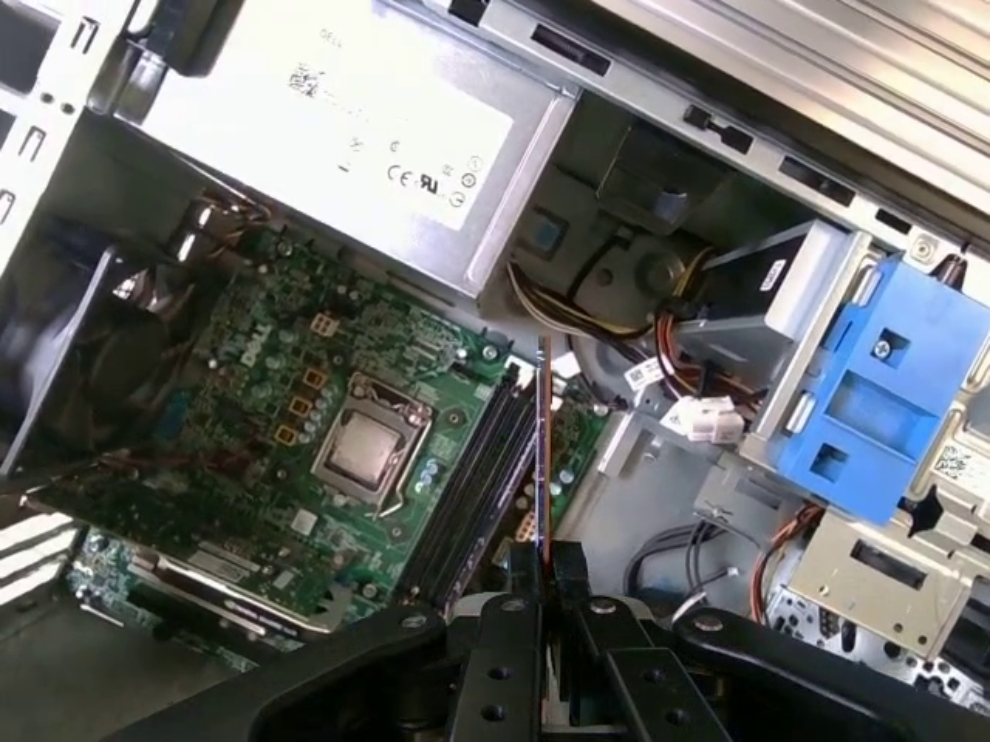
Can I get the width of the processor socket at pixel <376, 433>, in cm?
4.9 centimeters
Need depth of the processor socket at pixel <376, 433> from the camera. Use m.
0.351 meters
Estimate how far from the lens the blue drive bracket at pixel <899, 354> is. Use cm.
20.4 centimeters
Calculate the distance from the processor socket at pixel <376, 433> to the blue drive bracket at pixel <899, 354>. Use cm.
25.5 centimeters
